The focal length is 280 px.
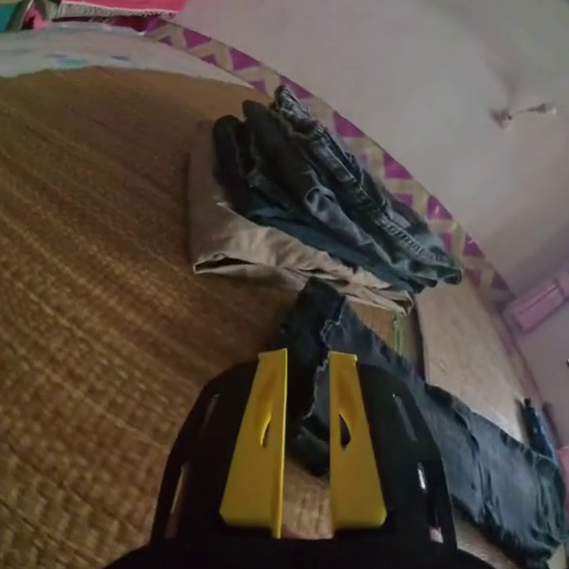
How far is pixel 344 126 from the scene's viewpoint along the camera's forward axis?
1.81 meters

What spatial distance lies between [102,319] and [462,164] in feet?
7.38

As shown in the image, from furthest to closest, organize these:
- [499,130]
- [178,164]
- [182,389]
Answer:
[499,130] > [178,164] > [182,389]

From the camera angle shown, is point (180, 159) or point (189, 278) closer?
point (189, 278)

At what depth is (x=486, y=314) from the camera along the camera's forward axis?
1411mm

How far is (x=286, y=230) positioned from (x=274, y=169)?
0.08m

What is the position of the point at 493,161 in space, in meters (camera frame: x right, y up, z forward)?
(1.441, 0.979, 1.617)

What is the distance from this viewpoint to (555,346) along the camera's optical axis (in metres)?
1.45

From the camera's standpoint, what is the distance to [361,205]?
341 millimetres

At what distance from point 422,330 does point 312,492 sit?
475mm

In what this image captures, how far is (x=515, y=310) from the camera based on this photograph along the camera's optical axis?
179.1cm

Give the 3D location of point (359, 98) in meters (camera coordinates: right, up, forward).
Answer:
(0.465, 1.289, 1.695)

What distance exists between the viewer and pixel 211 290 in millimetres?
285

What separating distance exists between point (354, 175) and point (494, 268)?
235.7 cm

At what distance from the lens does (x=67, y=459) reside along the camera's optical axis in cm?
12.0

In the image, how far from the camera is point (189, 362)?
0.22 meters

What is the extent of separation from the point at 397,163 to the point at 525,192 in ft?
3.35

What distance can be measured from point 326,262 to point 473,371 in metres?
0.61

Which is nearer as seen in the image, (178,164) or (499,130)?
(178,164)

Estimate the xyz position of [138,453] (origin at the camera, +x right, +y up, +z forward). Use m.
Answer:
(-0.099, -0.104, 0.148)

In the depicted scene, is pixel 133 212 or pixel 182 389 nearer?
pixel 182 389

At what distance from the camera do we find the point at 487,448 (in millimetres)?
398

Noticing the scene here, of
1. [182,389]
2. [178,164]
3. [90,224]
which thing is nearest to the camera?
[182,389]
